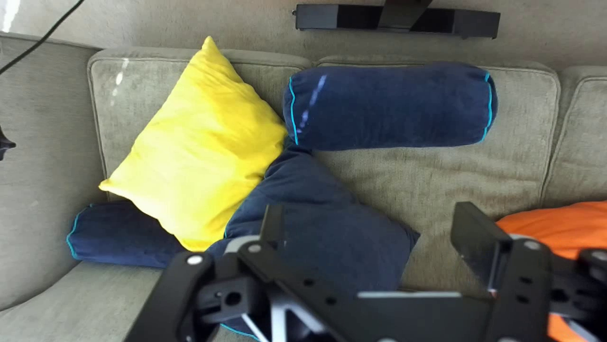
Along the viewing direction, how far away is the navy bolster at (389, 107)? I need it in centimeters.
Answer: 67.5 centimeters
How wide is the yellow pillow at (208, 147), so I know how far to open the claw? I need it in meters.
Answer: 0.289 meters
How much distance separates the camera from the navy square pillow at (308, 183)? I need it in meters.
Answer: 0.720 meters
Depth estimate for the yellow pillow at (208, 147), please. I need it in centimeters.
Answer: 72.9 centimeters
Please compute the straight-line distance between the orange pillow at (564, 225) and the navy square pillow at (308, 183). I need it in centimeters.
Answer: 55.4 centimeters
